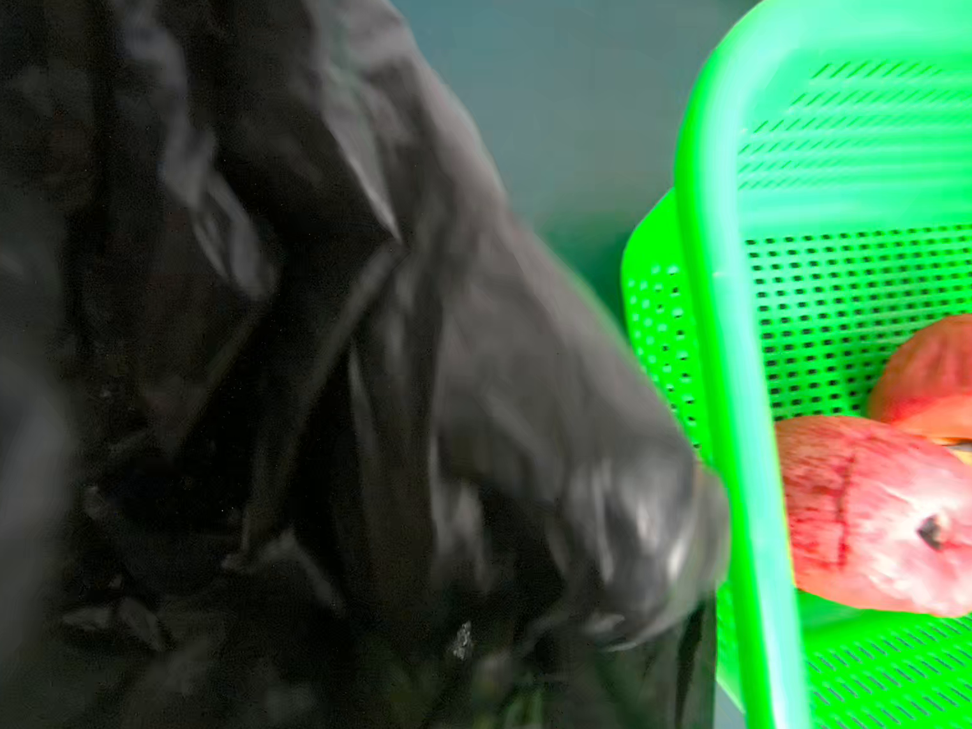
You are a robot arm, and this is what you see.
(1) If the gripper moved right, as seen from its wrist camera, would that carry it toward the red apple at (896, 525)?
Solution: yes
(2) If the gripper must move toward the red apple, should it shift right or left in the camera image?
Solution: right
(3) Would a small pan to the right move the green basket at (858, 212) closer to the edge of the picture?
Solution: no
